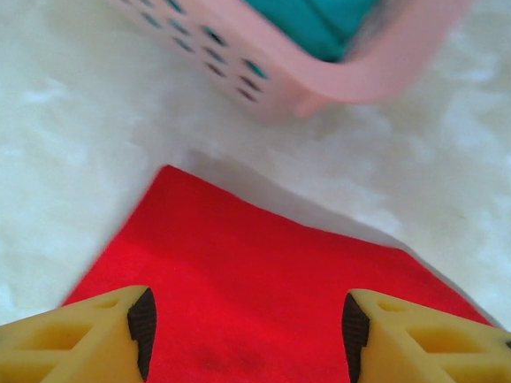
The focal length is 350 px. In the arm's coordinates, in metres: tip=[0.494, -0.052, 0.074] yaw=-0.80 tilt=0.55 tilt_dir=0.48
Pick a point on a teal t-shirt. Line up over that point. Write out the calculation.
Teal t-shirt: at (319, 3)
Going straight down, the gripper lands at: (227, 268)
Gap right in the picture ≈ 0.020 m
Gap up in the picture ≈ 0.084 m
Picture right, in the arm's axes = (cos(yaw), sin(yaw)) = (cos(-0.80), sin(-0.80)) = (0.697, -0.717)
Picture up, in the arm's axes = (-sin(yaw), cos(yaw)) = (0.717, 0.697)
Move = gap right * picture right + gap up * picture up = 0.020 * (0.697, -0.717) + 0.084 * (0.717, 0.697) = (0.074, 0.044) m
Target = tip + move = (0.494, -0.052) + (0.074, 0.044) = (0.568, -0.008) m
Length of the move = sqrt(0.074^2 + 0.044^2) = 0.086 m
Lined up already (within 0.02 m)? 0.086 >= 0.02, so no
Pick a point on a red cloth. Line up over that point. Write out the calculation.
Red cloth: at (250, 285)
Going straight down, the gripper lands at: (227, 268)
Gap right in the picture ≈ 0.010 m
Gap up in the picture ≈ -0.008 m
Picture right, in the arm's axes = (cos(yaw), sin(yaw)) = (cos(-0.80), sin(-0.80)) = (0.697, -0.717)
Picture up, in the arm's axes = (-sin(yaw), cos(yaw)) = (0.717, 0.697)
Move = gap right * picture right + gap up * picture up = 0.010 * (0.697, -0.717) + (-0.008) * (0.717, 0.697) = (0.001, -0.013) m
Target = tip + move = (0.494, -0.052) + (0.001, -0.013) = (0.495, -0.065) m
Length of the move = sqrt(0.001^2 + (-0.013)^2) = 0.013 m
Lined up already (within 0.02 m)? 0.013 < 0.02, so yes
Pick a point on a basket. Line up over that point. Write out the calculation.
Basket: at (174, 0)
Going straight down, the gripper lands at: (227, 268)
Gap right in the picture ≈ -0.021 m
Gap up in the picture ≈ 0.082 m
Picture right, in the arm's axes = (cos(yaw), sin(yaw)) = (cos(-0.80), sin(-0.80)) = (0.697, -0.717)
Picture up, in the arm's axes = (-sin(yaw), cos(yaw)) = (0.717, 0.697)
Move = gap right * picture right + gap up * picture up = -0.021 * (0.697, -0.717) + 0.082 * (0.717, 0.697) = (0.044, 0.072) m
Target = tip + move = (0.494, -0.052) + (0.044, 0.072) = (0.538, 0.020) m
Length of the move = sqrt(0.044^2 + 0.072^2) = 0.084 m
Lined up already (within 0.02 m)? 0.084 >= 0.02, so no
